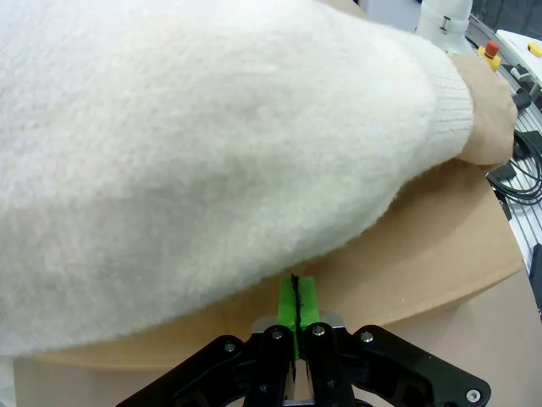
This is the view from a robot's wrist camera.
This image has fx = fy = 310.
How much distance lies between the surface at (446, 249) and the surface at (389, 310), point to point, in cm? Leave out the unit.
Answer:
6
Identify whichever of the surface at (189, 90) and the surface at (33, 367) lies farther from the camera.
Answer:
surface at (33, 367)
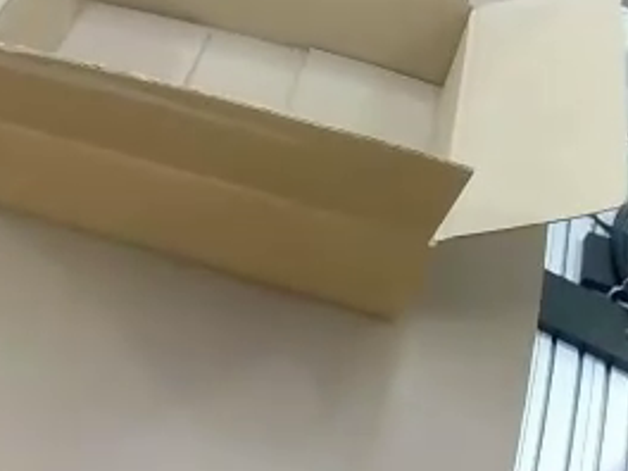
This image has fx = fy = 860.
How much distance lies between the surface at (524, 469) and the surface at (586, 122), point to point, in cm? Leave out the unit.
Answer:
34
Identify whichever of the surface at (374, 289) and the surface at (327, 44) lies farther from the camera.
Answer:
surface at (327, 44)
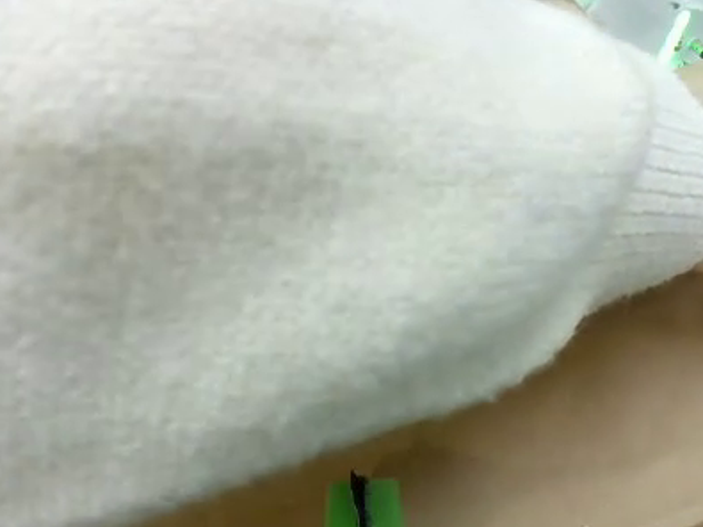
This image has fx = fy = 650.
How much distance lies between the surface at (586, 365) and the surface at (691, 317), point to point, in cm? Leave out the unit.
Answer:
5
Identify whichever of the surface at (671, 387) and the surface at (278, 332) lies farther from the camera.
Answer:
surface at (671, 387)
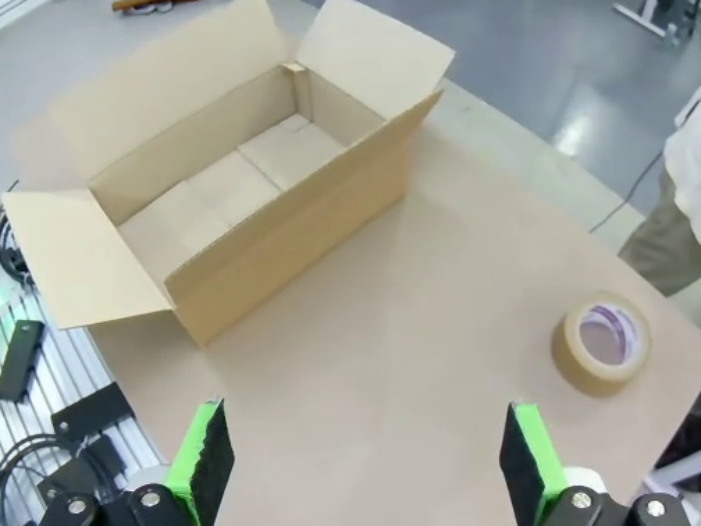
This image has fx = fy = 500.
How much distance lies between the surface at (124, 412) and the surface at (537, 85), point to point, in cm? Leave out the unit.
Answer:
231
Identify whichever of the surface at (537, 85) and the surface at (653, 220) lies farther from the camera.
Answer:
surface at (537, 85)
